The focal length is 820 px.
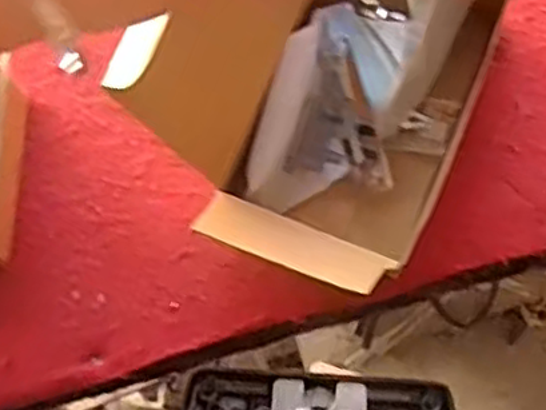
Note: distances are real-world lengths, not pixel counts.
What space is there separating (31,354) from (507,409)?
94.0cm

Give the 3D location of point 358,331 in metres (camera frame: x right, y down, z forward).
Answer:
(0.111, 0.165, 1.063)

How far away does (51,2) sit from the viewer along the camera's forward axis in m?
0.256

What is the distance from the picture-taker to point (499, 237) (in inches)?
19.75

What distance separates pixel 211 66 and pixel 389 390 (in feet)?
0.619

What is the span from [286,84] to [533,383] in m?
0.931

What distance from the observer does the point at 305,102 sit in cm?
49.3

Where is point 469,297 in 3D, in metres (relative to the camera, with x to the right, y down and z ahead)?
(0.261, 0.123, 1.081)

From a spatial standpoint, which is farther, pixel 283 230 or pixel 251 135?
pixel 251 135

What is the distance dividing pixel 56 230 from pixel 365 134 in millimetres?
196

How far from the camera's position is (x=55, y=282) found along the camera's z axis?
1.638 feet

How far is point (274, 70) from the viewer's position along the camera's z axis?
1.584 ft

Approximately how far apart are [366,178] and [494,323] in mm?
854

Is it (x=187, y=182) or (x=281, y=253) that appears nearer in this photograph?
(x=281, y=253)

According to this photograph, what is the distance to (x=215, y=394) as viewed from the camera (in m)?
0.308

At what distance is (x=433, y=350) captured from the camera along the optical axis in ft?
4.153

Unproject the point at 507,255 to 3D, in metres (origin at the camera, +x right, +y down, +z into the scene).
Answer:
(0.145, 0.031, 0.499)

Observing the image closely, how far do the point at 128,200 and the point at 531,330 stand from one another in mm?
925

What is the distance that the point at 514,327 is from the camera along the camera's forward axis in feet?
4.179

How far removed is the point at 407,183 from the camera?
505 mm

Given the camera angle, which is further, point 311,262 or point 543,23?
point 543,23
